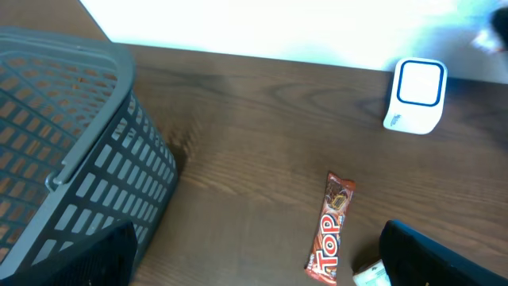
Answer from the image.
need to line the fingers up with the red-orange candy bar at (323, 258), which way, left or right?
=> Right
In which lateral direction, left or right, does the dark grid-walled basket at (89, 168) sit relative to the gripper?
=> Left
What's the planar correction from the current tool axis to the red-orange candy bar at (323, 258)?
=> Right: 10.9cm and down: 27.6cm
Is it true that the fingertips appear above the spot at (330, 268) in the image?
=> Yes
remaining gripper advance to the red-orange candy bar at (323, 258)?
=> Approx. 22.0cm
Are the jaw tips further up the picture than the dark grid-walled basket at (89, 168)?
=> No
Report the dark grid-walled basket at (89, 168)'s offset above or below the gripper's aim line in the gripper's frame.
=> Down: 6.9cm
